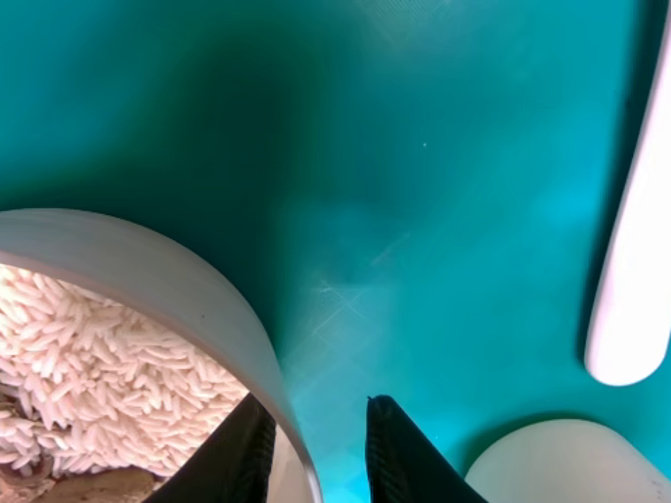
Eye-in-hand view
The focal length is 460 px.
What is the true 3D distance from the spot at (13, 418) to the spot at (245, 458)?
approx. 0.076 m
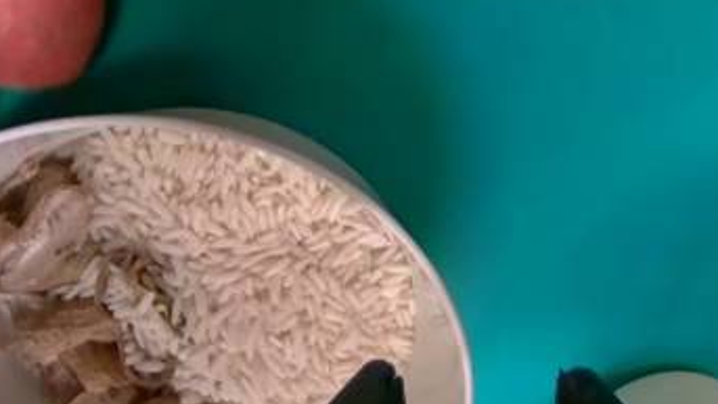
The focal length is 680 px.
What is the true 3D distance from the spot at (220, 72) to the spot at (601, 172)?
approx. 0.095 m
